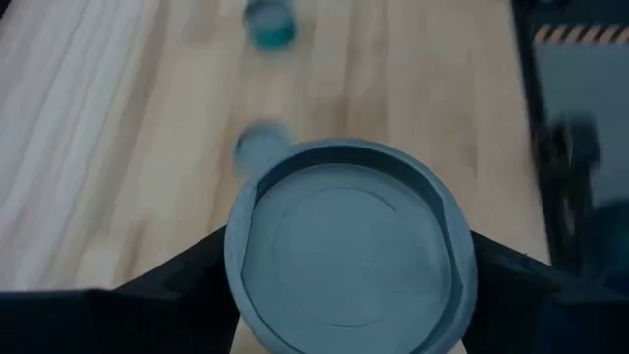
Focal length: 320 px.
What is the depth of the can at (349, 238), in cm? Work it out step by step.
Real size ~ 6.5 cm
Opposite edges: (224, 238), (471, 238)
Size in pixels = 471 - 224 = 247 px
Depth = focal length * real size / size in pixels = 320 * 6.5 / 247 = 8.4 cm
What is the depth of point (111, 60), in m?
0.428
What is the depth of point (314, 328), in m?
0.082
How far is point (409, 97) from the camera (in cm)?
36.8
